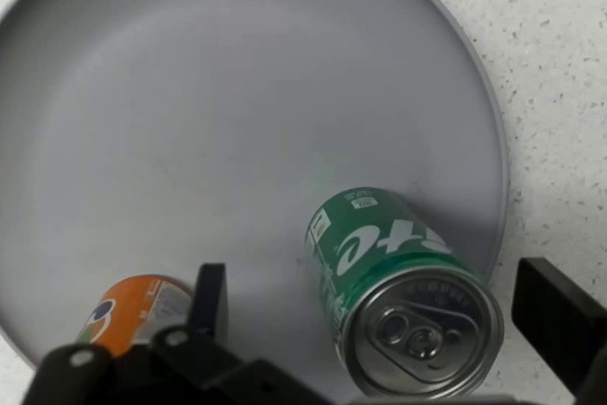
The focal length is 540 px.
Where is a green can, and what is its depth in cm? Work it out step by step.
Location: (372, 253)
Edges: (329, 318), (471, 268)
Size in pixels = √((471 − 329)² + (318 − 268)²) = 151 px
Physical size ≈ 5.0 cm
Depth = focal length × physical size / size in pixels = 540 × 5.0 / 151 = 17.9 cm
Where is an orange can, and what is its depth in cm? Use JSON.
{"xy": [133, 312], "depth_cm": 23.8}
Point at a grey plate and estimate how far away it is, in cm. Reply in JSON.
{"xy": [228, 95], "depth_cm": 25.2}
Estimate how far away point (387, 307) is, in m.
0.179
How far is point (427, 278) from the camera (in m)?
0.178
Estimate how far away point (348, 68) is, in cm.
25.1
